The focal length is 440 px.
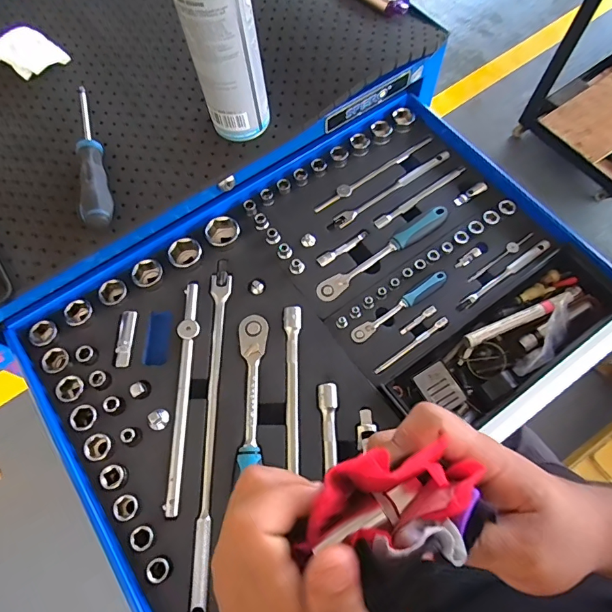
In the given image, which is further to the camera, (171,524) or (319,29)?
(319,29)

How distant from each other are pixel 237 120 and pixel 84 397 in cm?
34.1

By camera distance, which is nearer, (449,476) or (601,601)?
(449,476)

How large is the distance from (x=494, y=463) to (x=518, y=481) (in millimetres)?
14

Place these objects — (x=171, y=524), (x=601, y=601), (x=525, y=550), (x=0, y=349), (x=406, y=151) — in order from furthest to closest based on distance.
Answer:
(x=406, y=151), (x=0, y=349), (x=171, y=524), (x=601, y=601), (x=525, y=550)

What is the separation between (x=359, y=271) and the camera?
52.3 centimetres

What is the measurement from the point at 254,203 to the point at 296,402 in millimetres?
256

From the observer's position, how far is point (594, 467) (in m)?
1.180

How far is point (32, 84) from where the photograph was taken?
1.846ft

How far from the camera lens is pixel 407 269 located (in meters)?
0.512

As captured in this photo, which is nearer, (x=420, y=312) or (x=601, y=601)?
(x=601, y=601)

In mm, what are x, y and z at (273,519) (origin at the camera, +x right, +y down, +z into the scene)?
(-14, 92, 191)

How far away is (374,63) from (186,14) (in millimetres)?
232

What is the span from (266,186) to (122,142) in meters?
0.177

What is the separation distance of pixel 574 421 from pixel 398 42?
1373mm

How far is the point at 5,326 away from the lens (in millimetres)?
498

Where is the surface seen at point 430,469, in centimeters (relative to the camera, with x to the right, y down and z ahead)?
(5.9, 7.8, 21.0)

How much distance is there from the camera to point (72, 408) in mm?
469

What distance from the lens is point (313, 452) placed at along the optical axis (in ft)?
1.459

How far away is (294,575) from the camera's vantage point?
0.189m

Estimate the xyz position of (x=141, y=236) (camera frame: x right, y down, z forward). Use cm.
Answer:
(-20.1, -8.5, 53.9)

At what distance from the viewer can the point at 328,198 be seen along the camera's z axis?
1.864 ft

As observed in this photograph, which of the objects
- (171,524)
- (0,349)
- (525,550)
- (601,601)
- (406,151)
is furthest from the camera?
(406,151)
